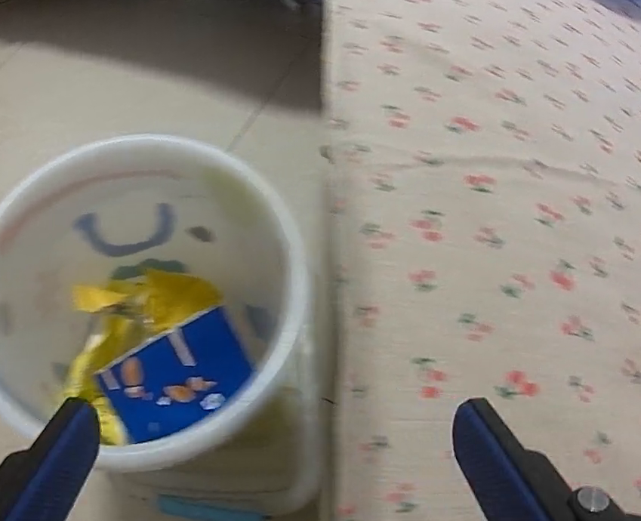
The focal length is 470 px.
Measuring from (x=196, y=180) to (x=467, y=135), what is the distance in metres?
0.165

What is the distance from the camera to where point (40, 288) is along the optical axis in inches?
10.51

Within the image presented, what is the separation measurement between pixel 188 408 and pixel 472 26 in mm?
352

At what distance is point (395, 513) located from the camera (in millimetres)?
165

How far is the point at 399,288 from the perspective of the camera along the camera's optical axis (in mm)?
215

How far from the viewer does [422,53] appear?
301 mm

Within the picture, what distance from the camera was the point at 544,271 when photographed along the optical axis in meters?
0.217

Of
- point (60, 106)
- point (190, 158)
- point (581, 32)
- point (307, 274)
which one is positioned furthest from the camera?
point (60, 106)

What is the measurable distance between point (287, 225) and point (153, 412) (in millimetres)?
155

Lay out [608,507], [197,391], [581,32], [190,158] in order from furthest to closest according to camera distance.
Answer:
[581,32] → [197,391] → [190,158] → [608,507]

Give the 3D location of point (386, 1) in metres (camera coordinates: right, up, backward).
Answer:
(0.058, 0.213, -0.340)

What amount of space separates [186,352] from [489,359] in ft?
0.657

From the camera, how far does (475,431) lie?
0.097 metres

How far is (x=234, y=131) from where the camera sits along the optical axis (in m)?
0.672

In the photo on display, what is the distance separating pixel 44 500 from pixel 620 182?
1.063 ft

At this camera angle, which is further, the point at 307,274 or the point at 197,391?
the point at 197,391

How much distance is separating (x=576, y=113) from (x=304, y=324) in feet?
0.792

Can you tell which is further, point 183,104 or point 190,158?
point 183,104

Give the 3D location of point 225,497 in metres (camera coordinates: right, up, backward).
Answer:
(-0.070, -0.183, -0.320)

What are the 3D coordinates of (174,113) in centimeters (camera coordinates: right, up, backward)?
(-22.5, 23.3, -68.2)

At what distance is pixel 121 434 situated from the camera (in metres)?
0.276

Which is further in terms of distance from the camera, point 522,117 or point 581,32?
point 581,32

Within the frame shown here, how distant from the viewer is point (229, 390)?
304 mm
